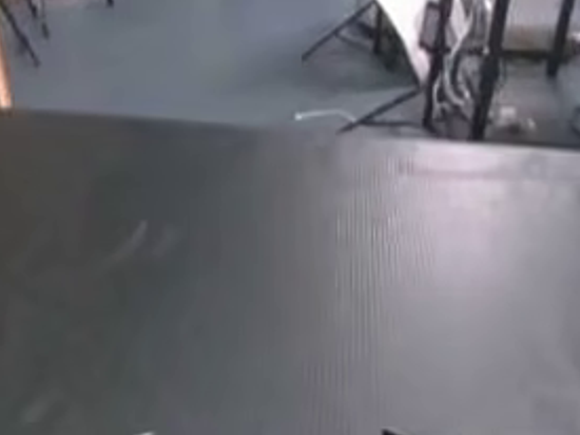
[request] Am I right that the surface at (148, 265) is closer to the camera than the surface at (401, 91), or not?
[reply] Yes.
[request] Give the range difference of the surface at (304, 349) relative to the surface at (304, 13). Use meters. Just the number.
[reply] -3.693
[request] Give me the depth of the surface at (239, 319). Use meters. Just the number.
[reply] 0.306
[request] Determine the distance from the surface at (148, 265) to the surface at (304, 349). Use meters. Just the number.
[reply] 0.097
